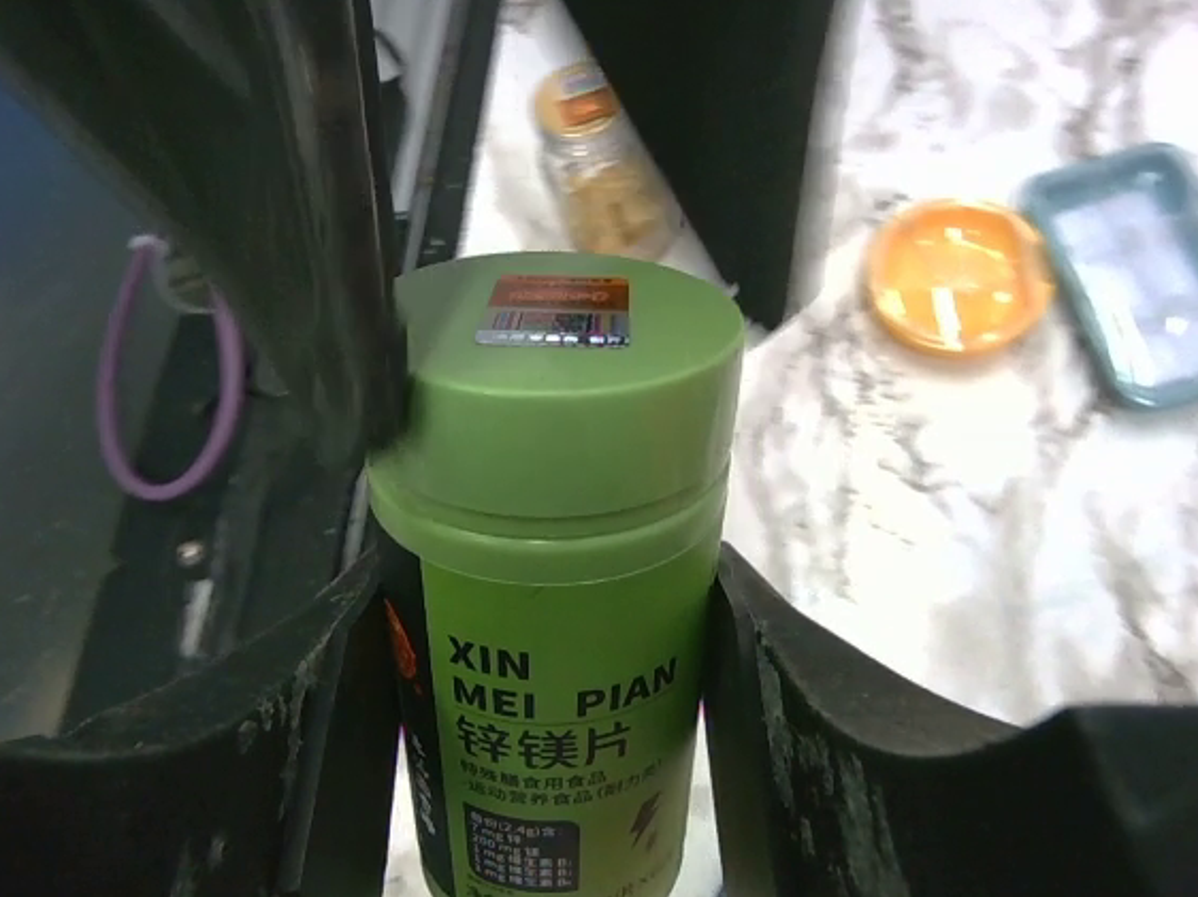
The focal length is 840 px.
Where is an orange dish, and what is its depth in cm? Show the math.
Pixel: (958, 278)
Edge pixels: (866, 278), (1047, 278)
Apparent size = 1047 − 866 = 181 px
Actual size ≈ 7.3 cm
Distance = focal length × actual size / apparent size = 840 × 7.3 / 181 = 33.9 cm
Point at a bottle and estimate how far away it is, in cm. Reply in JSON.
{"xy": [617, 205], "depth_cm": 36.9}
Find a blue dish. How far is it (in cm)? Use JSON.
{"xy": [1167, 290], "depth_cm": 34.2}
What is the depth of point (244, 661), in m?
0.094
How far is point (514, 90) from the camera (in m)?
0.474
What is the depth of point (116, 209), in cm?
50.4
